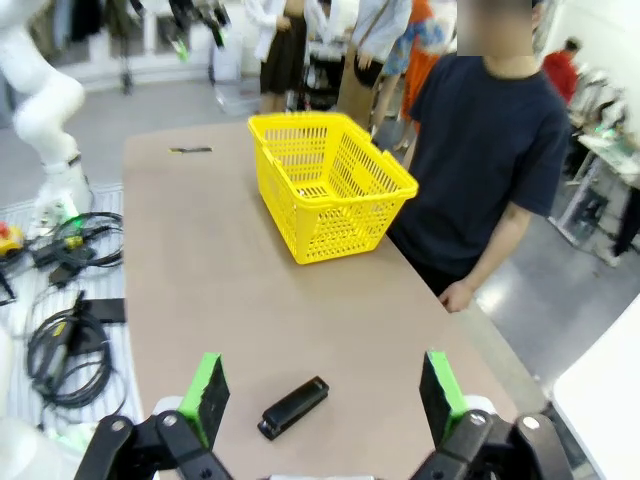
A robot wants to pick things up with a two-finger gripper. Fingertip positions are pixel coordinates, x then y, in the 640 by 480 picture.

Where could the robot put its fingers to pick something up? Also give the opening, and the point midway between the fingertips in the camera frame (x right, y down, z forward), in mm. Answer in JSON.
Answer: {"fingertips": [[278, 397], [305, 426]], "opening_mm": 62, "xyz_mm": [-42, 242, 503]}

